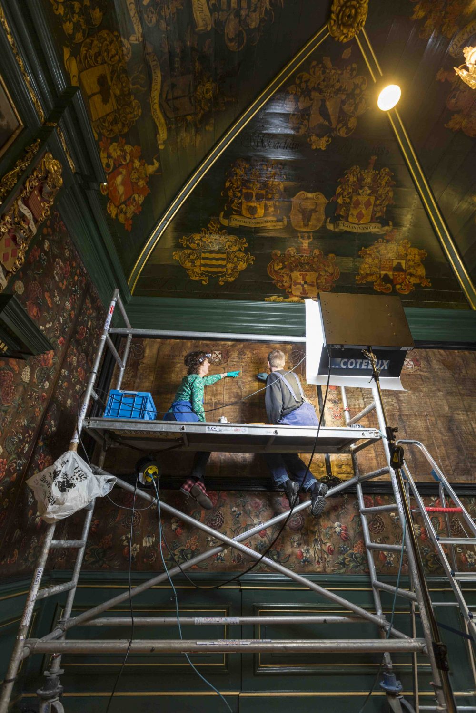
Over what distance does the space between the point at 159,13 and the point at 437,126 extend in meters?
3.91

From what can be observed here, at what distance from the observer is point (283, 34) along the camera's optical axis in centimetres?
467

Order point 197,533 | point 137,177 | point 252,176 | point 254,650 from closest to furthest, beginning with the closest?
point 254,650
point 197,533
point 137,177
point 252,176

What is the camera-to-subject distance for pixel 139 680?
299 centimetres

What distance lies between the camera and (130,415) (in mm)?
3262

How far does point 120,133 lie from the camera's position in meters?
3.76

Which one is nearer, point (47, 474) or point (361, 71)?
point (47, 474)

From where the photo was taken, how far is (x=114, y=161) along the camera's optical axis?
3.86 meters

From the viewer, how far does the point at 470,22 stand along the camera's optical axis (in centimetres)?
437

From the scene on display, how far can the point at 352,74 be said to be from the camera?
5020 millimetres

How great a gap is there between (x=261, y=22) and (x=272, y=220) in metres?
2.30

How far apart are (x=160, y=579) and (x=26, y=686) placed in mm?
1426

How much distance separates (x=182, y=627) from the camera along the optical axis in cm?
319

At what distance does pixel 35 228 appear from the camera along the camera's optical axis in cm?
251

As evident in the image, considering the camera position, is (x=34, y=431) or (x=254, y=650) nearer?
(x=254, y=650)

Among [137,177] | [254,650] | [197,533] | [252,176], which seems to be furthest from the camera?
[252,176]

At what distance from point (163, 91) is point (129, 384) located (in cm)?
340

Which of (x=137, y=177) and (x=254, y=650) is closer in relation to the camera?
(x=254, y=650)

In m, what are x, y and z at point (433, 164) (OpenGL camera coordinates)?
(2.87, 2.83, -5.24)

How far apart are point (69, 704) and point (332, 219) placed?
6.23m

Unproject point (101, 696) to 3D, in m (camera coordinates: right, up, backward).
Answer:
(-1.12, -2.78, -2.92)

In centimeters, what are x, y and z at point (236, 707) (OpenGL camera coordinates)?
(-1, -289, -293)

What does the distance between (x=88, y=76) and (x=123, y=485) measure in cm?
349
